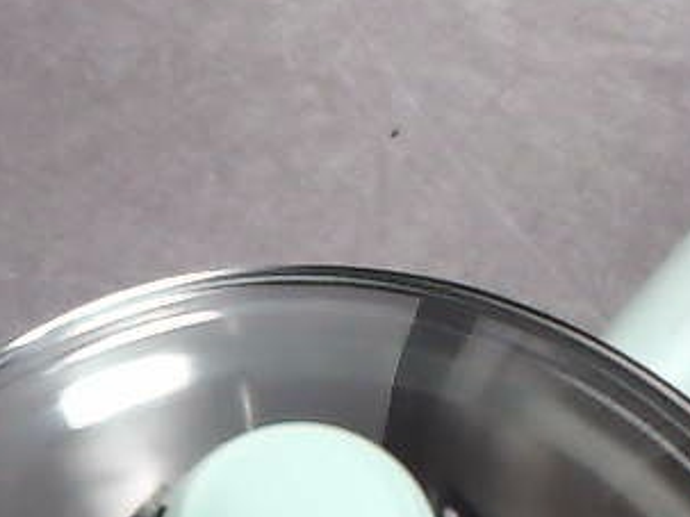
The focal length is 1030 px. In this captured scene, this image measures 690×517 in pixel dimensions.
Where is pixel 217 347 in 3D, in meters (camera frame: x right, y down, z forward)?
(-0.023, 0.016, 0.182)

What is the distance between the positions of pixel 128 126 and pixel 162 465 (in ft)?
1.007

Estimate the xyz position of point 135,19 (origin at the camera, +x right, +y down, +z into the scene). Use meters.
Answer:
(-0.105, -0.120, 0.519)

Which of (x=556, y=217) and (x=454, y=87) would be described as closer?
(x=556, y=217)

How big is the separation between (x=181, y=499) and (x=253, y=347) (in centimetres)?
7.5

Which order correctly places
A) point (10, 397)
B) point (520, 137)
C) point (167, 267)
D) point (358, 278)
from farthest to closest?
point (520, 137)
point (167, 267)
point (358, 278)
point (10, 397)

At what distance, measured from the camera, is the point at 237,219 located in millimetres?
417

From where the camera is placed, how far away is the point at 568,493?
16.7cm

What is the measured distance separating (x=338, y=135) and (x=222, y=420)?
0.954 ft

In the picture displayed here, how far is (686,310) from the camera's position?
222mm

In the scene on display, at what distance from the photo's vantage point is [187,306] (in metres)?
0.183

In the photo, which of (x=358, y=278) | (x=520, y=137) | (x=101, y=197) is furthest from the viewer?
(x=520, y=137)

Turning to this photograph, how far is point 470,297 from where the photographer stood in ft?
0.618

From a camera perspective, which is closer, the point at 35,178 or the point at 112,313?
the point at 112,313

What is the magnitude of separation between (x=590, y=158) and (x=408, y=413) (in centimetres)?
29.2

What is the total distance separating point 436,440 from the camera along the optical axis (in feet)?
0.579

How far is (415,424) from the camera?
17.9 cm

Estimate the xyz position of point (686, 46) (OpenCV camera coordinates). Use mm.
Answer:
(163, -101, 507)

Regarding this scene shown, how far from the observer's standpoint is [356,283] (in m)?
0.189

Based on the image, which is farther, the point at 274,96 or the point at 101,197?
the point at 274,96

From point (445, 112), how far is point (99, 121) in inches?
6.11

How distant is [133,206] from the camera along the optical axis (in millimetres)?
421

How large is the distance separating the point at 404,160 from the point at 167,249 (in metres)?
0.110
